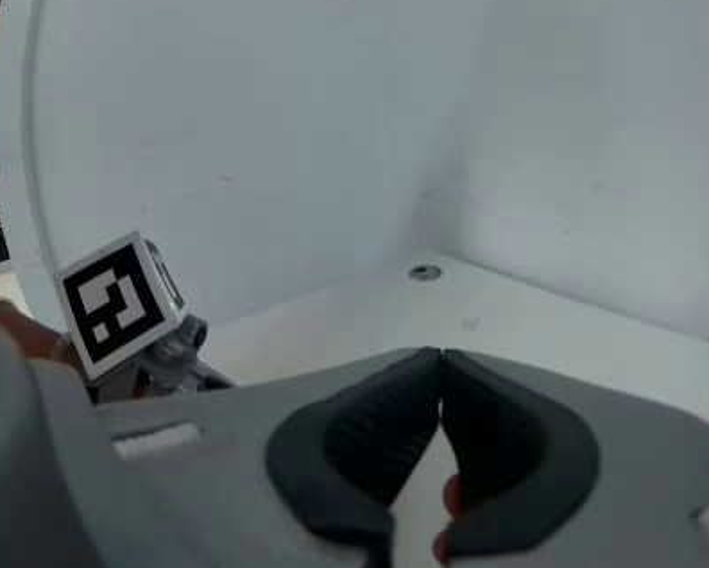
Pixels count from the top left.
> How far off is the spot at pixel <509, 309> from the spot at pixel <663, 106> in cm?
around 38.5 centimetres
> Give me the depth of the spot at pixel <509, 309>. [cm]
around 37.7 centimetres
> Distance of the spot at pixel <591, 269> from the lens in cm?
around 33.8 centimetres
